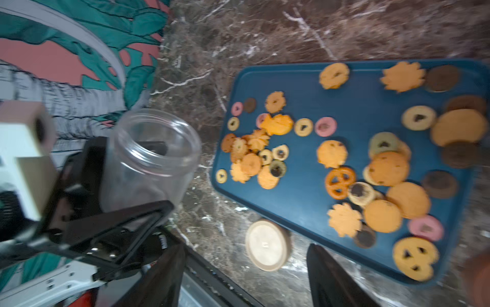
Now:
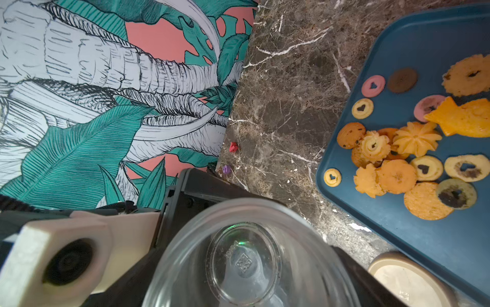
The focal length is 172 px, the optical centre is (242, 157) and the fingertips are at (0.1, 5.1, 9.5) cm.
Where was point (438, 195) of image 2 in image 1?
[270, 171]
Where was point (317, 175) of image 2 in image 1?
[212, 176]
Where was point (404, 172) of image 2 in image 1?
[254, 161]
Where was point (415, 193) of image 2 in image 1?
[262, 173]
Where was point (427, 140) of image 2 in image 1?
[262, 139]
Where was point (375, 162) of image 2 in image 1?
[241, 158]
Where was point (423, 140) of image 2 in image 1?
[260, 139]
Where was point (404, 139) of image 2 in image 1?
[252, 140]
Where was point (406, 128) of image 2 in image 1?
[253, 133]
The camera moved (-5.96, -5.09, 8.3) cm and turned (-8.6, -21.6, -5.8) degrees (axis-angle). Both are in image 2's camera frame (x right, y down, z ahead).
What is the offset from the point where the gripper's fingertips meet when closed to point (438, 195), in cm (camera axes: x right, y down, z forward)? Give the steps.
Match in image 1: (270, 171)
Lens distortion: small
Without the rotation = (270, 171) rotated by (8.6, 21.6, 5.8) degrees = (344, 152)
Parallax in x = 344 − 438 = -94 px
Pixels from centre = 344 − 242 = 102 px
Depth = (focal length × move right − pixels from centre × move ahead) ÷ parallax = (172 × (-5.96) − 102 × 8.3) ÷ (-94) = (-1025.12 − 846.6) ÷ (-94) = -1871.72 ÷ (-94) = 19.9 cm
Right of the camera ≈ 22.8 cm
Down from the camera ≈ 4.0 cm
Offset = (right, down, depth) − fingertips = (22.8, 4.0, 19.9) − (0.1, 5.1, 9.5) = (22.7, -1.1, 10.4) cm
Between the fingers? no
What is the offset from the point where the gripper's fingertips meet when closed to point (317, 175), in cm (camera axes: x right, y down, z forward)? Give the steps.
Match in image 1: (212, 176)
Lens distortion: small
Without the rotation = (212, 176) rotated by (8.6, 21.6, 5.8) degrees = (277, 150)
Parallax in x = 277 − 317 = -40 px
Pixels from centre = 277 − 242 = 35 px
Depth = (focal length × move right − pixels from centre × move ahead) ÷ parallax = (172 × (-5.96) − 35 × 8.3) ÷ (-40) = (-1025.12 − 290.5) ÷ (-40) = -1315.62 ÷ (-40) = 32.9 cm
Right of the camera ≈ 14.4 cm
Down from the camera ≈ 3.1 cm
Offset = (right, down, depth) − fingertips = (14.4, 3.1, 32.9) − (0.1, 5.1, 9.5) = (14.3, -2.0, 23.4) cm
Between the fingers? no
